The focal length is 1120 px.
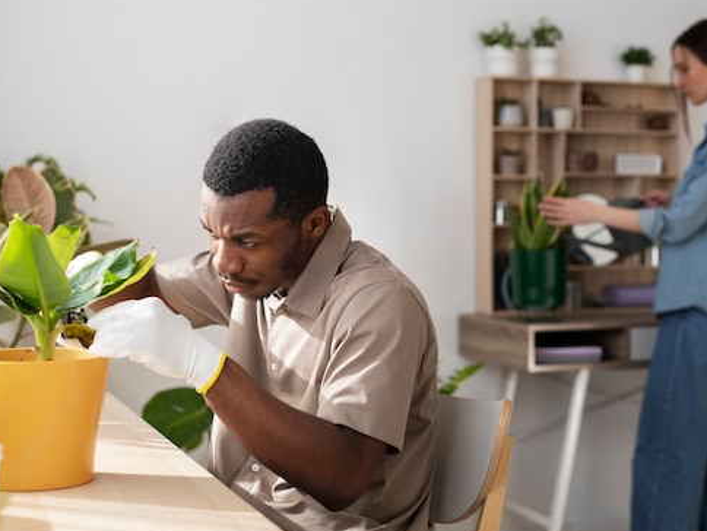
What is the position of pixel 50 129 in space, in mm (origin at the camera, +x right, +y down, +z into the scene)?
(-834, -374, 3072)

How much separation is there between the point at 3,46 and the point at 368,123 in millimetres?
1088

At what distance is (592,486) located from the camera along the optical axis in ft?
12.5

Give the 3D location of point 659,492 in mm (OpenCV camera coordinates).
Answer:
(830, 614, 3048)

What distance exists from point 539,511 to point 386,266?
242 centimetres

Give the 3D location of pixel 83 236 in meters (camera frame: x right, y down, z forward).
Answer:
(-0.68, -0.07, 2.81)

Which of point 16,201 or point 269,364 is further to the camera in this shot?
point 16,201

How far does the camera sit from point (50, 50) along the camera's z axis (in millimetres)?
3065

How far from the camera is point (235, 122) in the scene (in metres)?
3.27

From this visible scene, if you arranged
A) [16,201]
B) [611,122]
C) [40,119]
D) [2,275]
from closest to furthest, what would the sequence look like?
[2,275]
[16,201]
[40,119]
[611,122]

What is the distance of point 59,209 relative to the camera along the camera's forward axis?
270cm

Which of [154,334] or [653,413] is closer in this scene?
[154,334]

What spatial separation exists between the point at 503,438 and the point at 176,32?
83.0 inches

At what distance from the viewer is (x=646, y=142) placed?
12.6ft

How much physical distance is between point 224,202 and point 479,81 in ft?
7.40

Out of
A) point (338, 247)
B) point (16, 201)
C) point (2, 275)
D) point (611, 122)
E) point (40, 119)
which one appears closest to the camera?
point (2, 275)

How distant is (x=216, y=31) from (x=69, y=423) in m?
2.27

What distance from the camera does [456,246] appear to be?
3.59 meters

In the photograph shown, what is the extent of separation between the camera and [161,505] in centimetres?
108

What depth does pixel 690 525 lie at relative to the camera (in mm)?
3041

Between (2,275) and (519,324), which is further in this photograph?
(519,324)

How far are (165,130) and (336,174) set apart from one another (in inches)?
21.2

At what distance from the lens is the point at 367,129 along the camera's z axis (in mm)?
3430
